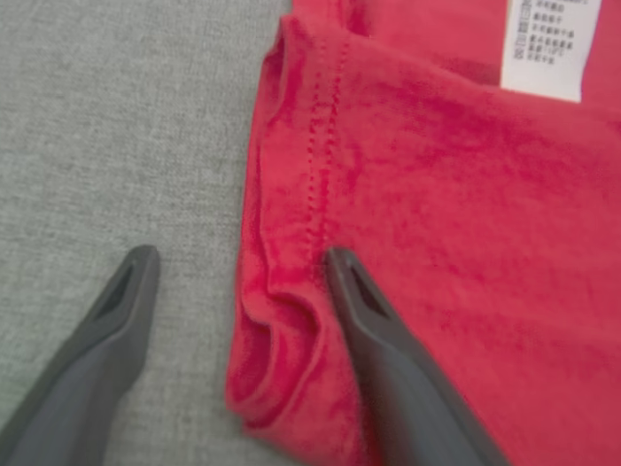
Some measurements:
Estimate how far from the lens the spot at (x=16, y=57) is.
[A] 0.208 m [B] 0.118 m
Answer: B
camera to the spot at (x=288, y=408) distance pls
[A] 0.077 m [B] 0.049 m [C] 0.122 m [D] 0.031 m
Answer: A
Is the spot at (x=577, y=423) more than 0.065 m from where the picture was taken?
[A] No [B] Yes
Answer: B
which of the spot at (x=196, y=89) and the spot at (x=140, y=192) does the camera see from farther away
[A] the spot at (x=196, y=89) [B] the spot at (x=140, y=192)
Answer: A
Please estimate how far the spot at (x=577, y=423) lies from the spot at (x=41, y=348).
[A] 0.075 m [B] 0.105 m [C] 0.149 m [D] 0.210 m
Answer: B
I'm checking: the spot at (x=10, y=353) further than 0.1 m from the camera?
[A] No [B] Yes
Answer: A
